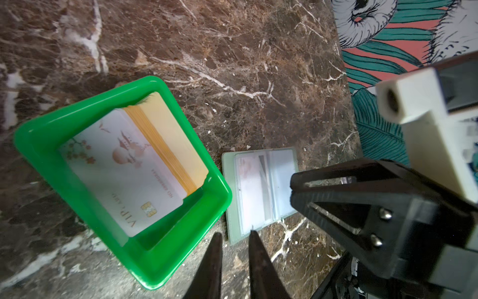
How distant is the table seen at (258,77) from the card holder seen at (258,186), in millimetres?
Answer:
Estimated: 167mm.
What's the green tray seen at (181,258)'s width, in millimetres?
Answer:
I'd estimate 134mm.
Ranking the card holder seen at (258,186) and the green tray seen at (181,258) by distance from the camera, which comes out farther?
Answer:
I think the card holder.
